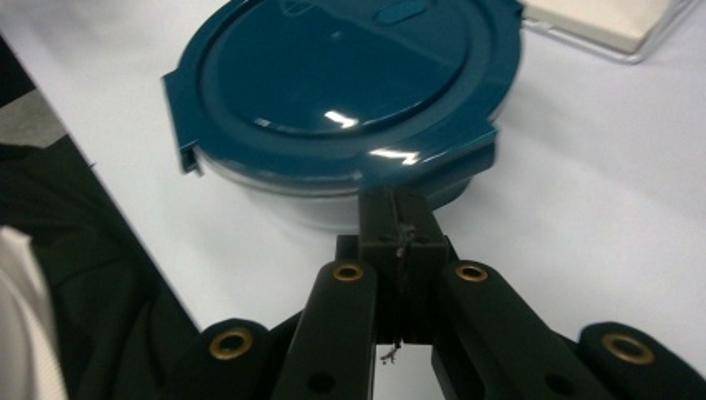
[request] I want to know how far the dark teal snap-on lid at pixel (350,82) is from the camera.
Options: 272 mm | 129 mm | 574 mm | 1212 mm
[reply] 129 mm
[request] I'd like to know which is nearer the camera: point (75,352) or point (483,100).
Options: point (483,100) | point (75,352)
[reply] point (483,100)
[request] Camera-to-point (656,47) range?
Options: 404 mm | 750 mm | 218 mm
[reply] 218 mm
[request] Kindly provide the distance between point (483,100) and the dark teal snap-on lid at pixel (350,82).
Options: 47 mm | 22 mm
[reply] 47 mm
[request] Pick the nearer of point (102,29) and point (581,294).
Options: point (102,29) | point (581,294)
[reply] point (581,294)
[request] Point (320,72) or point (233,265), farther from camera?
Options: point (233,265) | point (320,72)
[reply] point (233,265)
